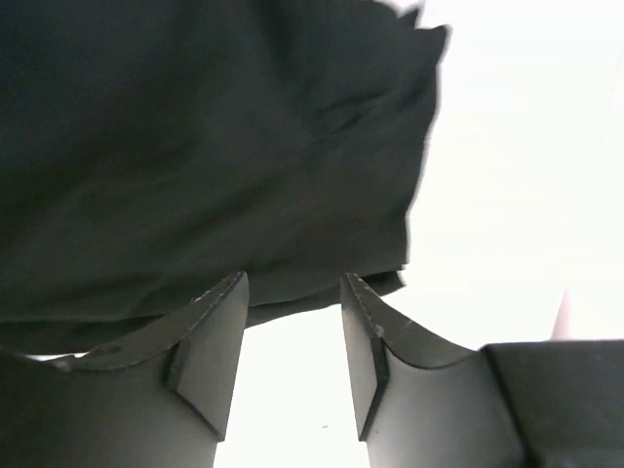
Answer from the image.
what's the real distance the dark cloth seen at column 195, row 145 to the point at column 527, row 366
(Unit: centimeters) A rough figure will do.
Looks like 20 cm.
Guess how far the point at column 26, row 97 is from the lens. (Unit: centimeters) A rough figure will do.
Roughly 16 cm.
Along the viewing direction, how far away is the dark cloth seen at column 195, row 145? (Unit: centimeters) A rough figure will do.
About 20 cm.
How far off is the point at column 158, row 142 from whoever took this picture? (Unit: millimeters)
About 194 mm from the camera.
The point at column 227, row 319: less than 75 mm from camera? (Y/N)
N.
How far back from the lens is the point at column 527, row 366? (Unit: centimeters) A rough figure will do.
3 cm, roughly.
